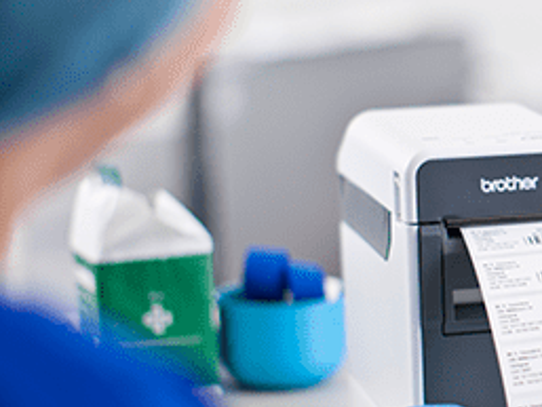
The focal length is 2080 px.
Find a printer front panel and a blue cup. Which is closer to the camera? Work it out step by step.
Printer front panel: at (456, 275), depth ≈ 97.3 cm
Blue cup: at (281, 338), depth ≈ 115.9 cm
Depths: 97.3 < 115.9
Answer: printer front panel
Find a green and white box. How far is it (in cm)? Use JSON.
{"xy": [146, 275], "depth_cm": 111.6}
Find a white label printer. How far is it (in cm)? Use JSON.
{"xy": [439, 270], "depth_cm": 97.0}
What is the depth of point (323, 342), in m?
1.169
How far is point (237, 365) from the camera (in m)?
1.167
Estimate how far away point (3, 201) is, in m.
0.671
